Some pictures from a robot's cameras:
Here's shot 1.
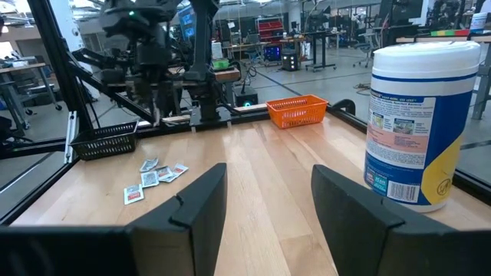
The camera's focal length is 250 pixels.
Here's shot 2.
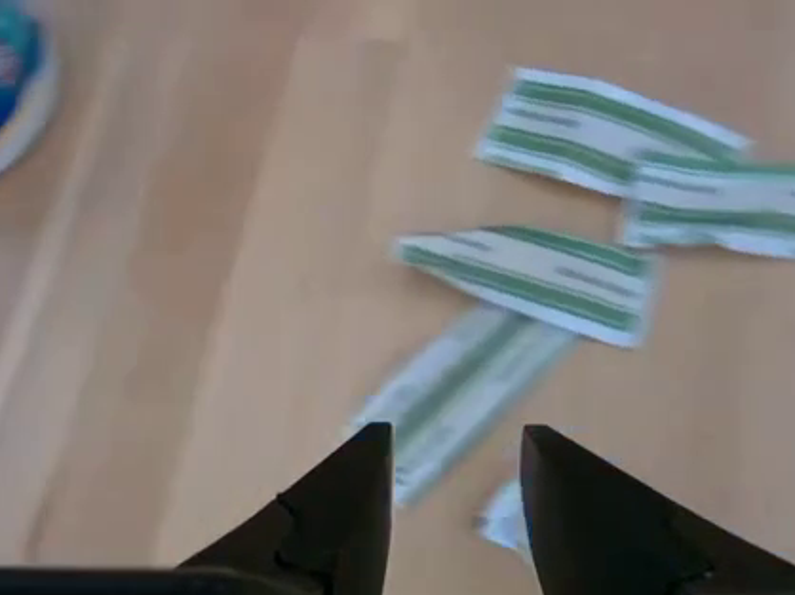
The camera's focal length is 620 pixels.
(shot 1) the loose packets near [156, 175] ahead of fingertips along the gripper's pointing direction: 0.350 m
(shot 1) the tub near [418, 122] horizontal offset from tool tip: Right: 0.191 m
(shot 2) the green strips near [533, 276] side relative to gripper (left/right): Right
